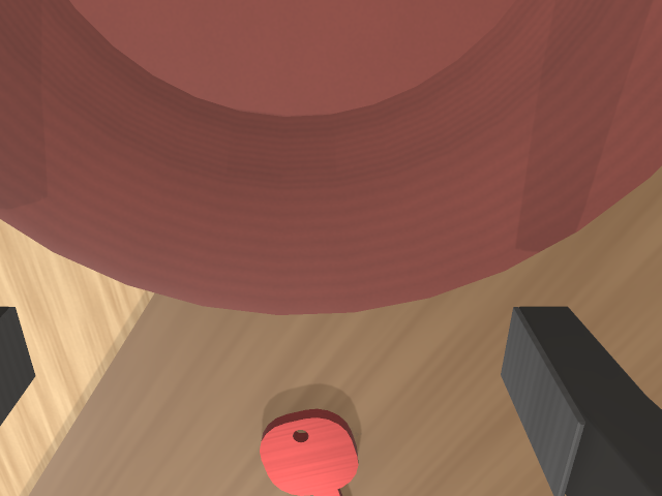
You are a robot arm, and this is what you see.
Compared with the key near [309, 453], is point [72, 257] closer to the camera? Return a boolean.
true

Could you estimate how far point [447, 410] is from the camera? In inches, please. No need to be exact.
5

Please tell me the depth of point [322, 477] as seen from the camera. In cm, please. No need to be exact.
14

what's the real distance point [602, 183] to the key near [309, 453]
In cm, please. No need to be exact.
9

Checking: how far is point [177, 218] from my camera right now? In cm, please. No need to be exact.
11

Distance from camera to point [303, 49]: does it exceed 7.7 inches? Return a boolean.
false

